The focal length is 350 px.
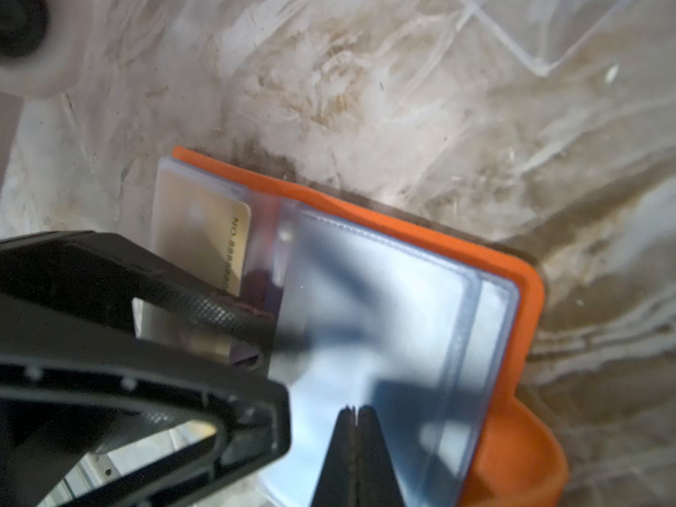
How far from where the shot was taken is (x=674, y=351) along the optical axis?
0.07 m

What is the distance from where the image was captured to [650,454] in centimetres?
6.9

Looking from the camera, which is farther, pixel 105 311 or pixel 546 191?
pixel 105 311

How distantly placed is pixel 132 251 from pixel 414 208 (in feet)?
0.30

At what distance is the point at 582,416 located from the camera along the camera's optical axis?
0.07 meters

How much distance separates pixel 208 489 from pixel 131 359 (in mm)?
31

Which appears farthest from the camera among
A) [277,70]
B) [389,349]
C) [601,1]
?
[277,70]

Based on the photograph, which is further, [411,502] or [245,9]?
[245,9]

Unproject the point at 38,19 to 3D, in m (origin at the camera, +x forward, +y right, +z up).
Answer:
(0.089, -0.076, 0.056)

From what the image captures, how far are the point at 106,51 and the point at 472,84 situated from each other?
0.632 feet

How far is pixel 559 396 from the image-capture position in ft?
0.25

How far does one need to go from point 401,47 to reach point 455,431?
0.09 m

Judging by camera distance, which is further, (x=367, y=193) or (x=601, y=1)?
(x=367, y=193)

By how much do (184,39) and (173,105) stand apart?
0.085 feet

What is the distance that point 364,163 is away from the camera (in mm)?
100

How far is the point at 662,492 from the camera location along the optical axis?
0.226 feet

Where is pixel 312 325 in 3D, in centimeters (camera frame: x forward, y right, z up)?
(10.9, -0.7, -2.0)

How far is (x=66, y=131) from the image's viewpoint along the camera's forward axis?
21.8 cm

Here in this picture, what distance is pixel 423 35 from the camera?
0.280 feet

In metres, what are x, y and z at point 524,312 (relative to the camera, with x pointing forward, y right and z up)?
(0.078, 0.042, -0.013)

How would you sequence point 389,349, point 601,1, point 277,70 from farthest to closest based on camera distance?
point 277,70
point 389,349
point 601,1

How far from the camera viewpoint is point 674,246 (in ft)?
0.21

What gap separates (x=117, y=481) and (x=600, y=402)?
10.5 centimetres
